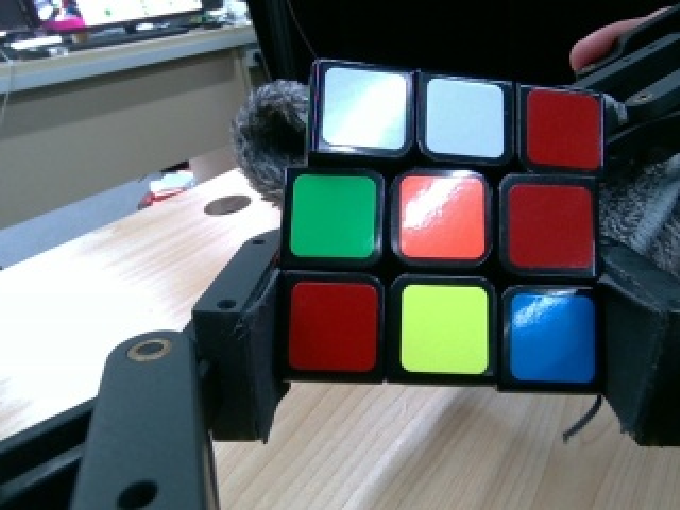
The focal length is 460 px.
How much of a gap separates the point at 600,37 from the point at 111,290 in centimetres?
36.7

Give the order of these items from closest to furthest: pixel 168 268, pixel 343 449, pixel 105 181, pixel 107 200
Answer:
pixel 343 449, pixel 168 268, pixel 105 181, pixel 107 200

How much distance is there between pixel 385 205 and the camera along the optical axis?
83mm

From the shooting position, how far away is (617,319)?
0.225ft

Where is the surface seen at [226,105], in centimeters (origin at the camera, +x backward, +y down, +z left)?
(-186.6, -59.2, 44.3)

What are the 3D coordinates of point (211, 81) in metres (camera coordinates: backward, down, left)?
(-1.793, -0.656, 0.481)

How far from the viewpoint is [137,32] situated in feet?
6.00

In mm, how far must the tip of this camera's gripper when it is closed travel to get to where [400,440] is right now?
138

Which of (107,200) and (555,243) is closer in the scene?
(555,243)

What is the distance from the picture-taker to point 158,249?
0.43 metres

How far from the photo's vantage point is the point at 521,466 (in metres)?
0.20

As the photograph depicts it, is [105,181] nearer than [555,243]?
No

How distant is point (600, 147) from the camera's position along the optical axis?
0.08 m

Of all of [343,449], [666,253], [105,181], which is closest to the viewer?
[666,253]

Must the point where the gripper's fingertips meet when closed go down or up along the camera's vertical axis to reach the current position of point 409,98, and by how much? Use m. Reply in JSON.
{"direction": "up", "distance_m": 0.030}

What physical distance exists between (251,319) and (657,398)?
2.38 inches

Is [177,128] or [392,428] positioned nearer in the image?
[392,428]

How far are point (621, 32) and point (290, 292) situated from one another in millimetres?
175

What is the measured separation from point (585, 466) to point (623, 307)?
163 mm

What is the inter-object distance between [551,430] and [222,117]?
1.85 meters

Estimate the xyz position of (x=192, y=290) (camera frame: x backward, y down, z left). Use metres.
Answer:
(-0.362, 0.027, 0.111)

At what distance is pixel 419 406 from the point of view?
0.23 meters

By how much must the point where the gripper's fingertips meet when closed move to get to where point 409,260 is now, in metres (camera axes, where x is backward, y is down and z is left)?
(0.032, -0.001, 0.008)

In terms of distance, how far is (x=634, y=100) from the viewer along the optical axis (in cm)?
12.8

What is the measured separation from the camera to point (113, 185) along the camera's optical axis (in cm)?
160.5

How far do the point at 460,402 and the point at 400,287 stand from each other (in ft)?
0.58

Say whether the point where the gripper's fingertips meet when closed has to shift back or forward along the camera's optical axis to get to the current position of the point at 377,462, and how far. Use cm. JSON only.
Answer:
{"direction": "forward", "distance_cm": 10.0}
